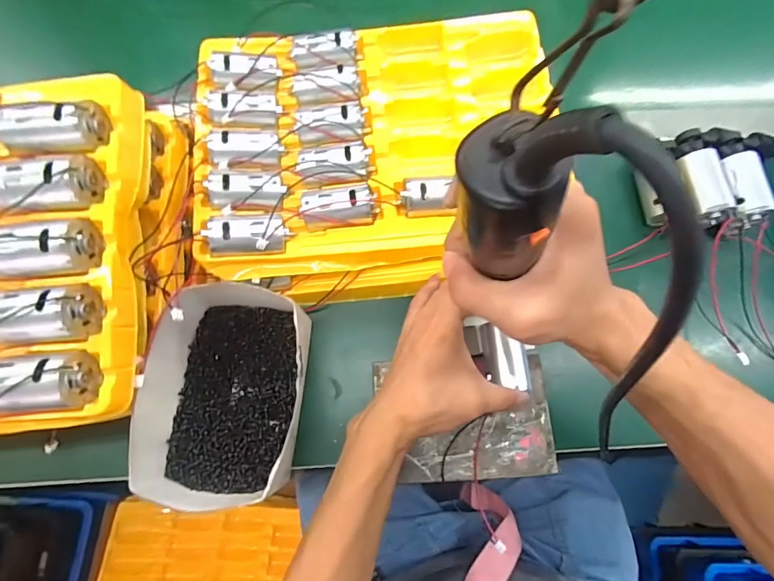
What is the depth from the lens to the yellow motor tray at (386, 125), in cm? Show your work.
Opposite edges: (196, 86), (544, 56)
Real size across the line of sight ≈ 31.9 cm
Apparent size = √((544 − 196)² + (86 − 56)²) = 349 px
Focal length ≈ 430 px
Depth = focal length × real size ÷ apparent size = 430 × 31.9 ÷ 349 = 39.3 cm
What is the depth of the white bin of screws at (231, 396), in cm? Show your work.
Opposite edges: (219, 282), (219, 509)
Real size across the line of sight ≈ 17.7 cm
Apparent size = 509 − 282 = 227 px
Depth = focal length × real size ÷ apparent size = 430 × 17.7 ÷ 227 = 33.5 cm
